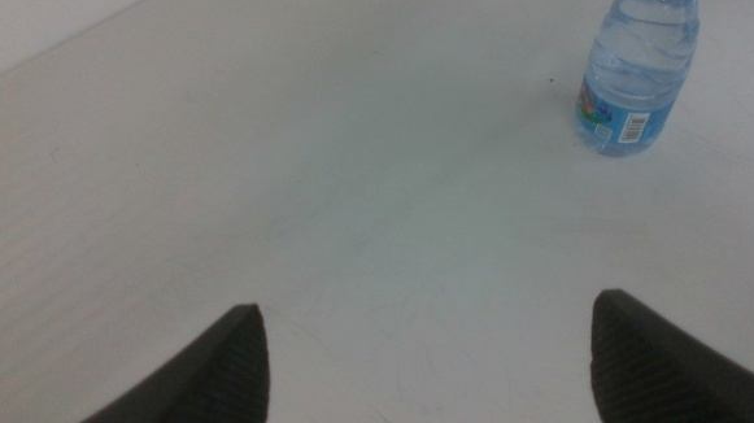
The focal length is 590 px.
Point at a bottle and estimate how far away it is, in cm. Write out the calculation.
Location: (644, 44)
Opposite edges: (598, 36), (689, 67)
Apparent size = √((689 - 598)² + (67 - 36)²) = 96 px
True size ≈ 6.0 cm
Distance from the camera = focal length × true size / apparent size = 590 × 6.0 / 96 = 36.9 cm
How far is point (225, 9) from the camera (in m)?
0.579
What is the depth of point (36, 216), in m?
0.451
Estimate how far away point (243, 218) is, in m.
0.435
